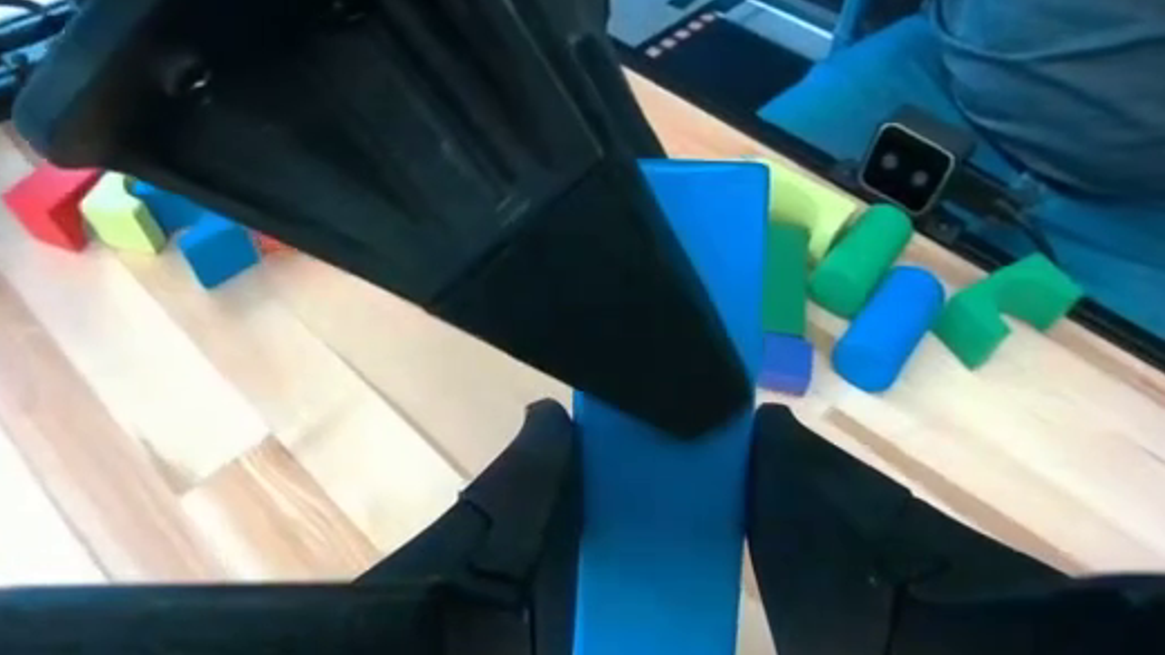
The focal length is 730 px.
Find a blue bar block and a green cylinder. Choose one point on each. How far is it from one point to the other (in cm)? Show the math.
Blue bar block: at (879, 343), depth: about 32.9 cm
Green cylinder: at (848, 273), depth: about 35.2 cm
Offset across the image: about 3.4 cm
Depth offset = 35.2 - 32.9 = 2.3 cm
Distance = sqrt(offset across the image^2 + depth offset^2) = sqrt(3.4^2 + 2.3^2) = 4.1 cm
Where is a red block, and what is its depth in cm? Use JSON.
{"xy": [43, 197], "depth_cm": 35.6}
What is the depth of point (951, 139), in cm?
37.5
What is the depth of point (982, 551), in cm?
6.3
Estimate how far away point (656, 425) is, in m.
0.09
